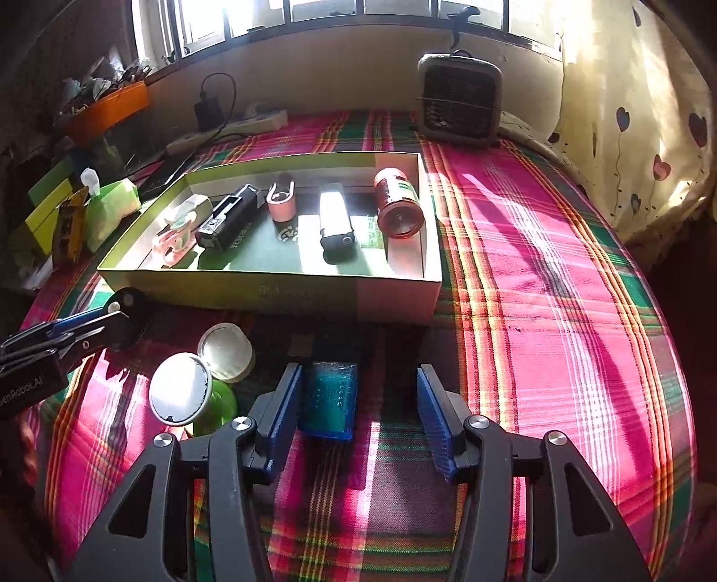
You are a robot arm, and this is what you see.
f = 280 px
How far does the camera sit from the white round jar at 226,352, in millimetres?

121 mm

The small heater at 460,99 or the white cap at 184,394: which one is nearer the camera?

The white cap

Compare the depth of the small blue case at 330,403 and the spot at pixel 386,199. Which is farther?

The spot at pixel 386,199

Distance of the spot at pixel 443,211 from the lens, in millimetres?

210 mm

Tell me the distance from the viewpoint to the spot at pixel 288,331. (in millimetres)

144 mm

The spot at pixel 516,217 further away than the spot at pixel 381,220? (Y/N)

Y

